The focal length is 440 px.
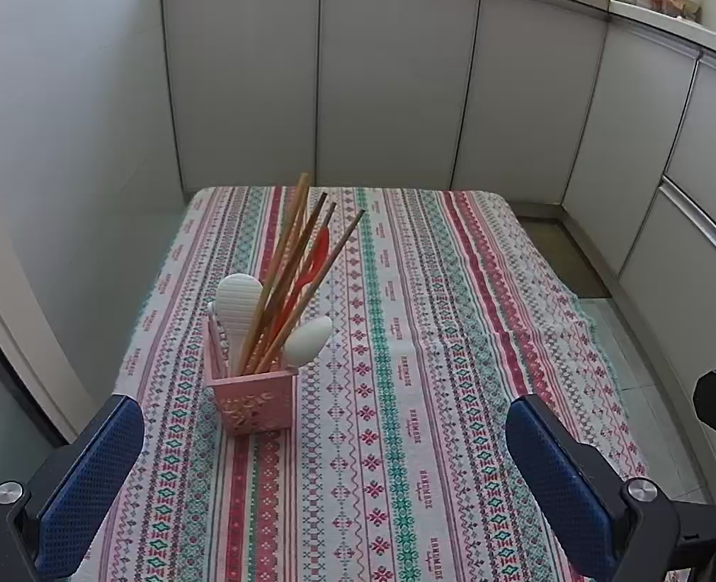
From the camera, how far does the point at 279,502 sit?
359 mm

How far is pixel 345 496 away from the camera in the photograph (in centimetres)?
37.0

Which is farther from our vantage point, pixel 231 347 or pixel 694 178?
pixel 694 178

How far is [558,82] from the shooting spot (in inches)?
41.00

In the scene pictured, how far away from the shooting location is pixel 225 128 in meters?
1.09

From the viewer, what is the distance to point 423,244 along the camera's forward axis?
67.8 cm

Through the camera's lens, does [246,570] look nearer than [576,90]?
Yes

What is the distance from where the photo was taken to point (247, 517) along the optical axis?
343mm

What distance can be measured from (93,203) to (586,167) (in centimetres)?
129.3

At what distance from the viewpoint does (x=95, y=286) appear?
0.69m

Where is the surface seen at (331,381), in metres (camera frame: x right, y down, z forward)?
(-0.029, 0.099, 0.466)

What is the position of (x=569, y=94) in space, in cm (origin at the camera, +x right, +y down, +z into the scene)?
(62.5, -56.1, 106.6)

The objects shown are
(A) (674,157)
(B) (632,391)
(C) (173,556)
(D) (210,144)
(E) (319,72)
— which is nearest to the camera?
(C) (173,556)

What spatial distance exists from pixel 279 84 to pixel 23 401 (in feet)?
3.13

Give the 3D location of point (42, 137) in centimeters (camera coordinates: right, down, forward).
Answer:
(-45.3, -22.0, 47.6)

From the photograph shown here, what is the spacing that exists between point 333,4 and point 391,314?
79.7cm

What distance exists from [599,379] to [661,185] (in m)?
0.65

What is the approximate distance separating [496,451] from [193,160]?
1.09 m

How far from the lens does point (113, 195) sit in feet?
2.45

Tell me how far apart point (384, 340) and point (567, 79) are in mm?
1016

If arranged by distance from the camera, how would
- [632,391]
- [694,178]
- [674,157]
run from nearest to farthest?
[694,178] < [674,157] < [632,391]

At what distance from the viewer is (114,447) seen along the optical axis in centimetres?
9.1
